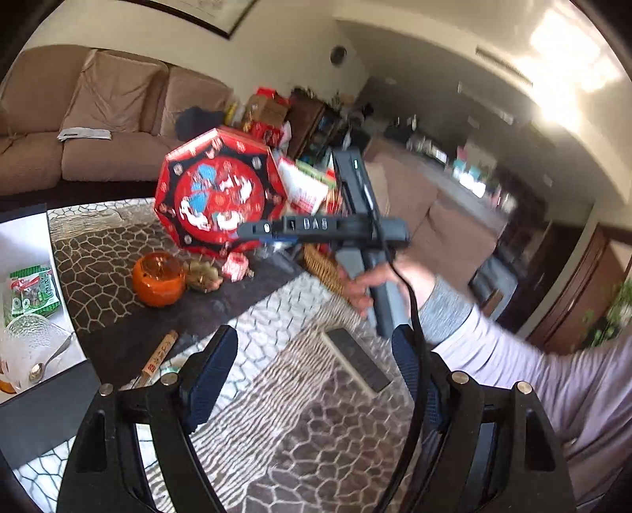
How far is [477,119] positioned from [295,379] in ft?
12.216

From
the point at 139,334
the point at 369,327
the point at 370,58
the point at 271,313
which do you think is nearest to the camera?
the point at 139,334

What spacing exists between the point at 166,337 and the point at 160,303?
0.058 meters

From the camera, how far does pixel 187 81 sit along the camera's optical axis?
3.570 feet

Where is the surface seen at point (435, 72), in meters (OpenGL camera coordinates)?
(1.487, 2.380, -2.046)

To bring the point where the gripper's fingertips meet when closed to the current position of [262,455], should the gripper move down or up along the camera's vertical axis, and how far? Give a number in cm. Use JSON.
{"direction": "down", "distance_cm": 18.6}

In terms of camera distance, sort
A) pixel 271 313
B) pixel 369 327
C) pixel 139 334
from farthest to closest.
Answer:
pixel 369 327 → pixel 271 313 → pixel 139 334

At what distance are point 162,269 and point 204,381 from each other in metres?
0.303

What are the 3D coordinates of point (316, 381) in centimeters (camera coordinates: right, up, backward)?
(0.1, -18.2, -35.0)

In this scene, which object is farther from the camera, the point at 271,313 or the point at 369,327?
the point at 369,327

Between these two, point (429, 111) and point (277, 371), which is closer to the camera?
point (277, 371)

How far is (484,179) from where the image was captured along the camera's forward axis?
1.608 m

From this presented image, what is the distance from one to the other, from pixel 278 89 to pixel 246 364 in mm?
2639

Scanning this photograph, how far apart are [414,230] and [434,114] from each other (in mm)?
2460

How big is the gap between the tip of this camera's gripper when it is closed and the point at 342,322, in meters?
0.401

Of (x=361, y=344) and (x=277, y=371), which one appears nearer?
(x=277, y=371)

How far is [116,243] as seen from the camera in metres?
0.361

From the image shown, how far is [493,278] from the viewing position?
4.596 ft

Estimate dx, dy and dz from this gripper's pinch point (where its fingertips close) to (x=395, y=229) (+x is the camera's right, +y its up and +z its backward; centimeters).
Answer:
(8.1, 7.0, -10.6)

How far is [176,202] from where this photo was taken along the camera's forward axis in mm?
402

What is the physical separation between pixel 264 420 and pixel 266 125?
7.299 feet

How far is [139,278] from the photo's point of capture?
0.280m

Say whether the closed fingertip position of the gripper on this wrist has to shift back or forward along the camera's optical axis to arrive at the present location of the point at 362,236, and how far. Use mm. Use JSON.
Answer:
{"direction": "forward", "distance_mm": 105}

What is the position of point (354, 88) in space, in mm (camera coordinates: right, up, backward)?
(602, 2719, -3013)

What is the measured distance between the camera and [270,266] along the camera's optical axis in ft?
1.857

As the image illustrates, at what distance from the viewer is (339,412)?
318 mm

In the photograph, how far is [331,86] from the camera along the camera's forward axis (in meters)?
2.647
